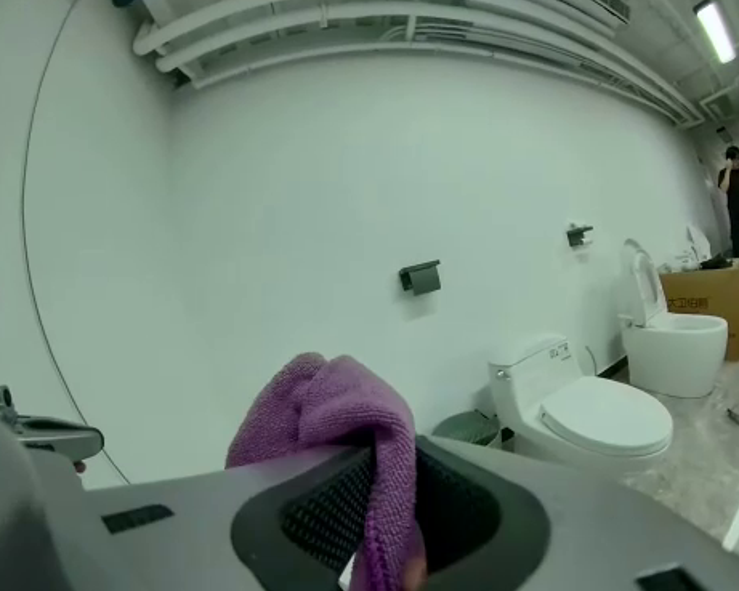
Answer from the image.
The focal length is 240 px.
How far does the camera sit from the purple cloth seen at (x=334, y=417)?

9.0 cm.

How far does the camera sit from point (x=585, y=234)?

125.9 cm.

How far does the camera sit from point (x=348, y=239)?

116.8 cm.

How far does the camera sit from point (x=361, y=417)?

8.8 cm.

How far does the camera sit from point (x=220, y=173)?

113.6 cm.

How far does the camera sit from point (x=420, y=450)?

8.5 cm.

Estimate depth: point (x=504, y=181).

125.1 cm.

